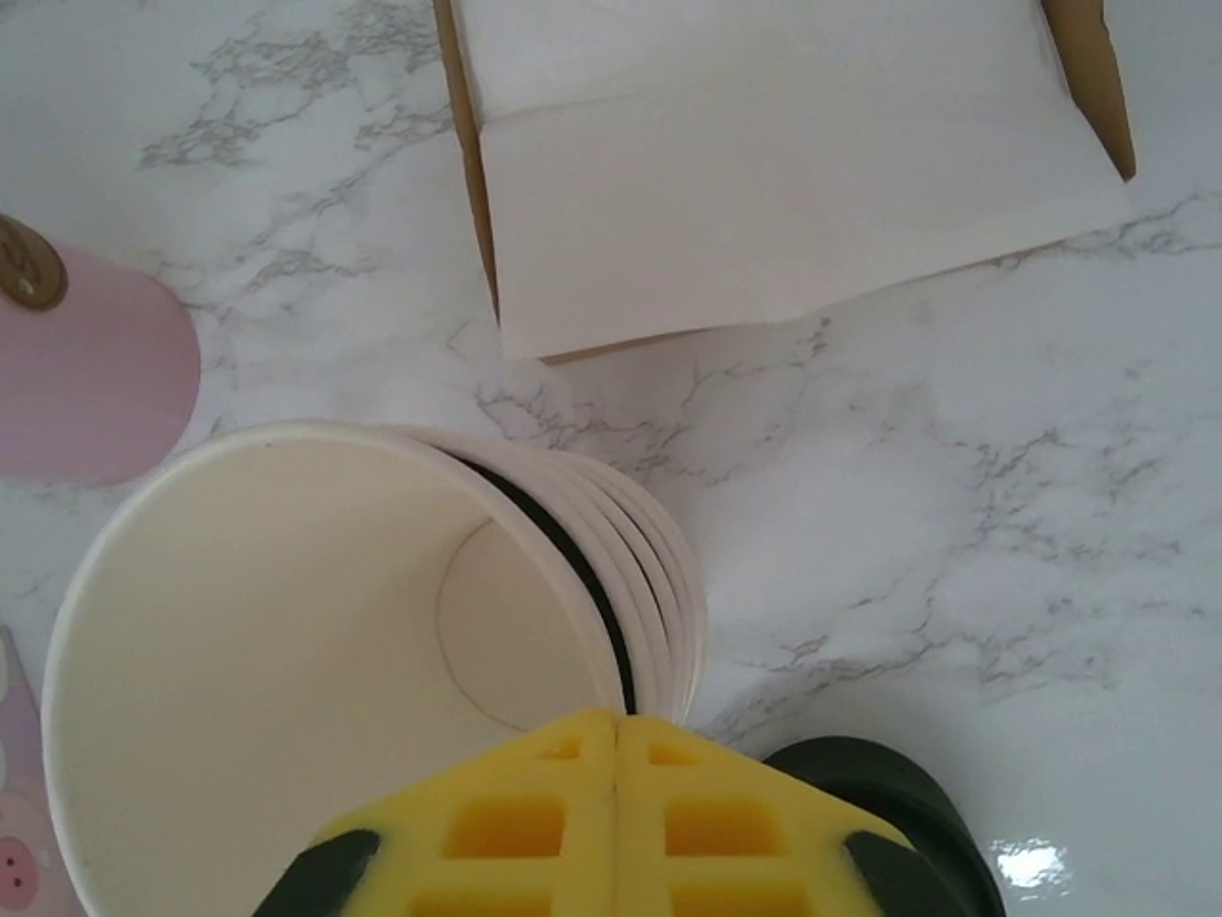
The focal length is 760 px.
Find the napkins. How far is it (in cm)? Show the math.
Position in the image: (764, 172)
Endpoints: (469, 183), (1119, 79)
Span in the image = √((1119 − 469)² + (183 − 79)²) = 658 px
Actual span ≈ 21.2 cm
Depth = focal length × actual span / span in the image = 760 × 21.2 / 658 = 24.5 cm
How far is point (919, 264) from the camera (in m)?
0.24
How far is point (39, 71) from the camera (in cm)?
38.4
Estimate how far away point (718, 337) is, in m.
0.30
